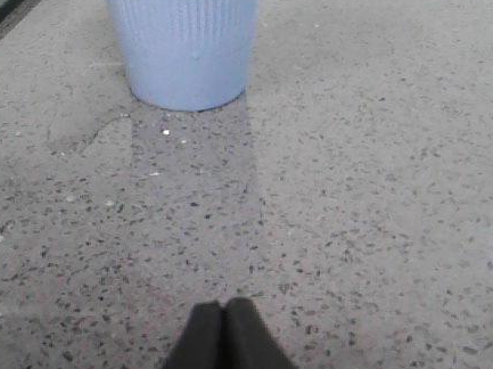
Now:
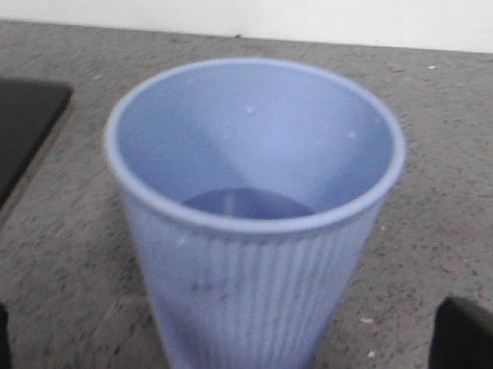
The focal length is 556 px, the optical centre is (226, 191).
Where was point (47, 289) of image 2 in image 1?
[32, 63]
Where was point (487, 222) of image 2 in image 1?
[405, 19]
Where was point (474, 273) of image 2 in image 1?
[389, 43]
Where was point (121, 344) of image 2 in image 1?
[93, 84]
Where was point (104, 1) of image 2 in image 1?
out of view
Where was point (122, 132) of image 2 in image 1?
out of view
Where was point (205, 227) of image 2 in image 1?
out of view
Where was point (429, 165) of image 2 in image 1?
out of view
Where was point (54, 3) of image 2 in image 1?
out of view
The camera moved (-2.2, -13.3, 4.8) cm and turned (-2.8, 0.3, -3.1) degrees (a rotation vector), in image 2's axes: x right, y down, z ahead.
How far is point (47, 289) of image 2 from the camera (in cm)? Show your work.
In image 1: (32, 63)
Lens distortion: small
Corrected for the turn = (32, 63) rotated by (2.8, -0.3, 3.1) degrees = (34, 23)
Shift in y = 23 − 289 = -266 px
Pixels from centre = 23 − 191 = -168 px
Depth = (focal length × move down − pixels from centre × move ahead) / shift = (556 × (-13.3) − (-168) × 4.8) / (-266) = (-7394.8 − (-806.4)) / (-266) = -6588.4 / (-266) = 24.8 cm
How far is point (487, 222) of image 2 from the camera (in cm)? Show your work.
In image 1: (405, 19)
Lens distortion: small
Corrected for the turn = (405, 19) rotated by (2.8, -0.3, 3.1) degrees = (415, -1)
Shift in y = -1 − 222 = -223 px
Pixels from centre = -1 − 191 = -192 px
Depth = (focal length × move down − pixels from centre × move ahead) / shift = (556 × (-13.3) − (-192) × 4.8) / (-223) = (-7394.8 − (-921.6)) / (-223) = -6473.2 / (-223) = 29.0 cm
